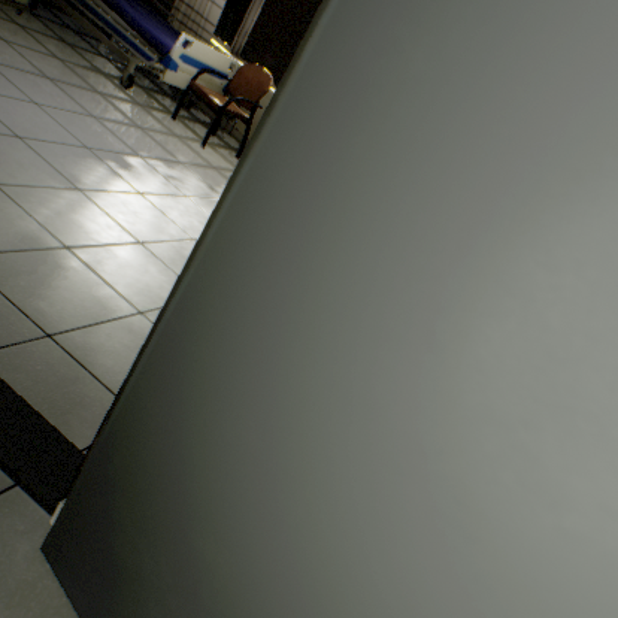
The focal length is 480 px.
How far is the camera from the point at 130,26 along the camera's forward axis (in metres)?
5.12

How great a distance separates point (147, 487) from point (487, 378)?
2.53 ft

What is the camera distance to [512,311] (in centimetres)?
58

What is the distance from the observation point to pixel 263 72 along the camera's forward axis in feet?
18.2

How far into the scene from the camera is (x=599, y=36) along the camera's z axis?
0.53 meters

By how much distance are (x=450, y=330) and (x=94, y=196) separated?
3006mm

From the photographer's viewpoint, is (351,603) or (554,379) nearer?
(554,379)

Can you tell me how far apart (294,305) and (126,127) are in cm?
426

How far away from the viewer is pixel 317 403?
0.76 m

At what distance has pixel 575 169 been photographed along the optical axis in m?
0.54

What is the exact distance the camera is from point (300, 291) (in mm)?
774

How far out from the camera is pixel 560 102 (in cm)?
56

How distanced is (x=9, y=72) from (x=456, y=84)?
4309mm

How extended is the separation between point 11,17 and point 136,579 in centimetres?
564

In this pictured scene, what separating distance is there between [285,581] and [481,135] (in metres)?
0.76

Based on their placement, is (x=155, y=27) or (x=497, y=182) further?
(x=155, y=27)

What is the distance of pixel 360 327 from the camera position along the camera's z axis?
0.71m

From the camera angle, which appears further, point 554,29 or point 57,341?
point 57,341

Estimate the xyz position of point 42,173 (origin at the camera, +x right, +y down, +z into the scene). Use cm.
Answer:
(-150, -74, 303)

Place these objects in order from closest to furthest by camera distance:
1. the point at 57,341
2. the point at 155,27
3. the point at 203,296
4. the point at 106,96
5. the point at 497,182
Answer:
the point at 497,182
the point at 203,296
the point at 57,341
the point at 106,96
the point at 155,27

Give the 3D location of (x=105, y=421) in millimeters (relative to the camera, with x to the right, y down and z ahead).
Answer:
(-512, 294, 1244)

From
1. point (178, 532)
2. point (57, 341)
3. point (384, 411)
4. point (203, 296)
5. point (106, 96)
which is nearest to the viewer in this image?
point (384, 411)

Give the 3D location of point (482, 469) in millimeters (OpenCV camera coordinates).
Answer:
(233, 215, 596)
